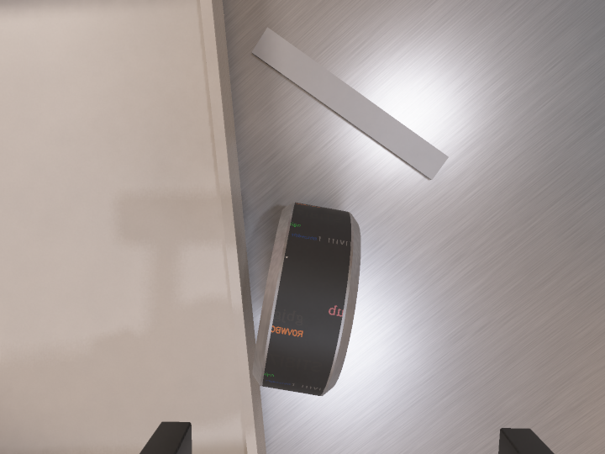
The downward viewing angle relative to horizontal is 81°.
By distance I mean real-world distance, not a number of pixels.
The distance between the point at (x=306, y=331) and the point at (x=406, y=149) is 0.120 m.
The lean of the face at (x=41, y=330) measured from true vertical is 90°.
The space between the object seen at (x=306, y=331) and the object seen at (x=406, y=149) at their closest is 0.047 m.
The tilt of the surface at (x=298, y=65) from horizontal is 0°.
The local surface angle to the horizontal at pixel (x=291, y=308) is 11°.
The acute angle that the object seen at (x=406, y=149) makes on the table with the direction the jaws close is 34°.
